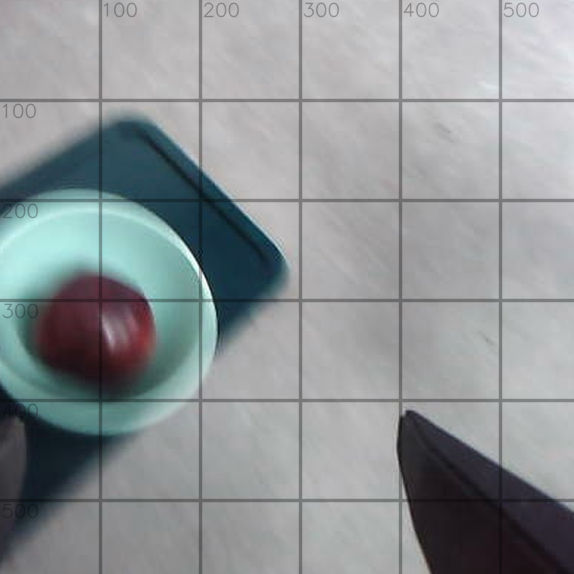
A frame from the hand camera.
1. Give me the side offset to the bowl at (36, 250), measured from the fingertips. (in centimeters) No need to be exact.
left by 10
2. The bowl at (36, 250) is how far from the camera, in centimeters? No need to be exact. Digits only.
36
